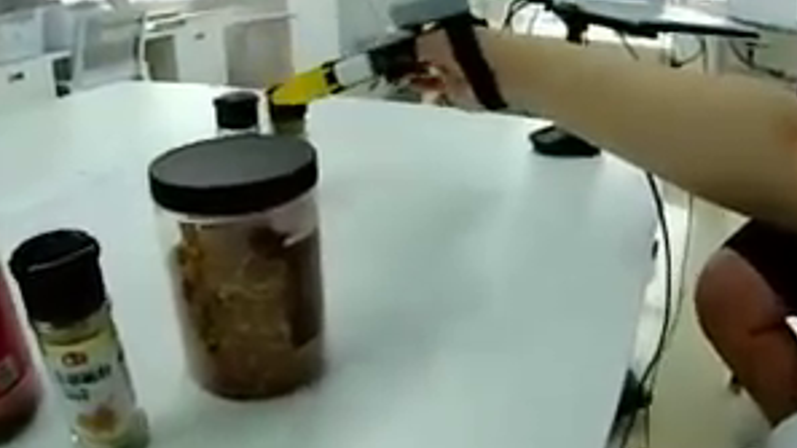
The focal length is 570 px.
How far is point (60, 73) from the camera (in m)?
2.609
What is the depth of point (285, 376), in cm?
29.0
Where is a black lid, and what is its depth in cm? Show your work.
Position in the image: (226, 175)
Edges: (152, 183), (318, 168)
Apparent size = sqrt((318 - 152)^2 + (183 - 168)^2) = 167 px
Real size ≈ 7.7 cm
Distance = focal length * real size / apparent size = 570 * 7.7 / 167 = 26.3 cm
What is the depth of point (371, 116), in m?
0.837
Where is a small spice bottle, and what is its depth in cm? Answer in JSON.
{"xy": [60, 277], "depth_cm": 21.2}
